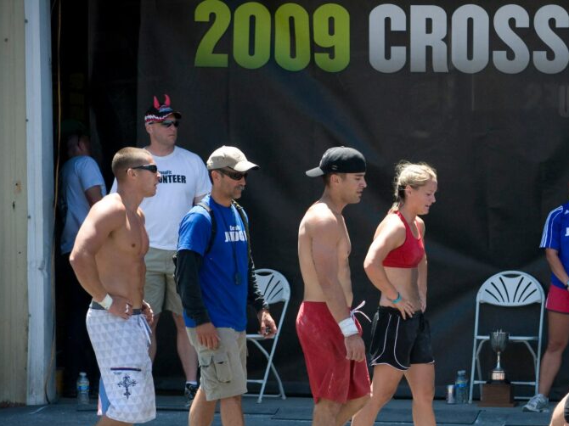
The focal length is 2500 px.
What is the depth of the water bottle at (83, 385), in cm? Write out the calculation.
Edges: (82, 371), (82, 404)
True size ≈ 26.3 cm
Size in pixels = 404 - 371 = 33 px
Distance = focal length · true size / size in pixels = 2500 · 26.3 / 33 = 1992.4 cm
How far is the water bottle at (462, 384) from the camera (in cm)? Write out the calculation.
Edges: (461, 369), (461, 403)
True size ≈ 27.5 cm
Size in pixels = 403 - 369 = 34 px
Distance = focal length · true size / size in pixels = 2500 · 27.5 / 34 = 2022.1 cm
